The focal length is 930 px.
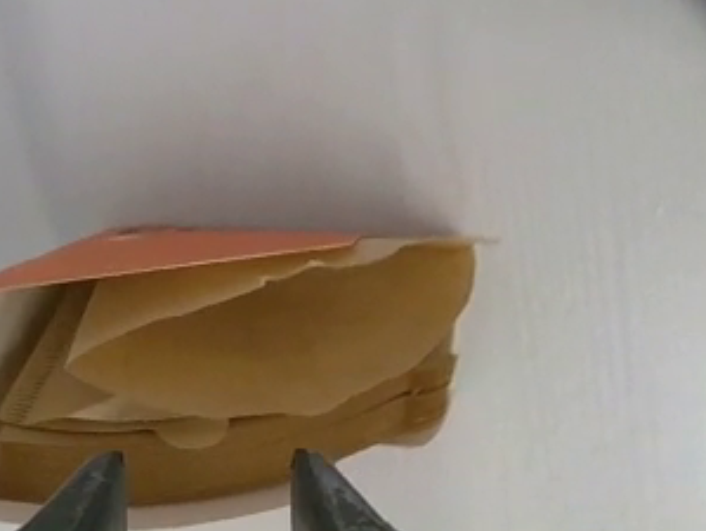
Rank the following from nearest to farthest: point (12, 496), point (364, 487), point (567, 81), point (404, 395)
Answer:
point (12, 496) → point (404, 395) → point (567, 81) → point (364, 487)

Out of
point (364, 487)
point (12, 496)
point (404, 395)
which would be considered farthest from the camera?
point (364, 487)

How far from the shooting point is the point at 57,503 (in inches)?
4.45

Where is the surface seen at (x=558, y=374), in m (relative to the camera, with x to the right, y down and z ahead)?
(0.067, 0.037, 0.316)

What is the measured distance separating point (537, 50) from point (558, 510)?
5.98 inches

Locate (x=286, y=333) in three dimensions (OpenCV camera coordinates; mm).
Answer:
(-18, 18, 241)

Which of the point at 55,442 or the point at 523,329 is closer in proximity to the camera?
the point at 55,442

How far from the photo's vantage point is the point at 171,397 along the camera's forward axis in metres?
0.216

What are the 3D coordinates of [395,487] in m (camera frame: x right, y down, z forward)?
(0.015, 0.078, 0.324)

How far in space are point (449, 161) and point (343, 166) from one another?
0.111 ft

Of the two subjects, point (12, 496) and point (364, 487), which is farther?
point (364, 487)

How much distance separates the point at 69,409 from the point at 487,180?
0.516 ft

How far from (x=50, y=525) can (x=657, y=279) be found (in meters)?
0.245

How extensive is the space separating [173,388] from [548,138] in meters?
0.152

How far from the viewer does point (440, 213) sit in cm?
31.0

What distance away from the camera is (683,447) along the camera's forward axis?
317 millimetres

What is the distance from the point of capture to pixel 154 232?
0.947 feet

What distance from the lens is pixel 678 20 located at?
0.299 m

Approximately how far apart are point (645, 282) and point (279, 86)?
0.133 m

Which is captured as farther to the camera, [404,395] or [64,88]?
[64,88]

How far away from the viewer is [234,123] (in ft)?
1.016

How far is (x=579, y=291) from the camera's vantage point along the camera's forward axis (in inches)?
12.28

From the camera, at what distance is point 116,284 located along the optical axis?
23.6cm
